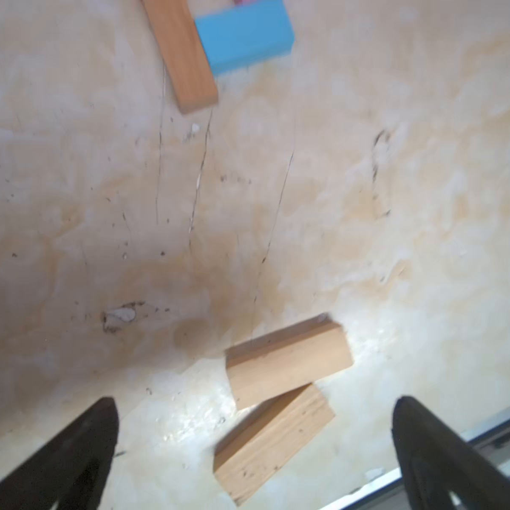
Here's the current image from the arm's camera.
Given the gripper's current pointing direction, how far ahead of the fingertips is the blue block?
Roughly 6.1in
vertical offset, wrist-cam image, gripper line to the blue block
Up: 4.8in
left/right distance from the fingertips to the blue block
Left: 0.2in
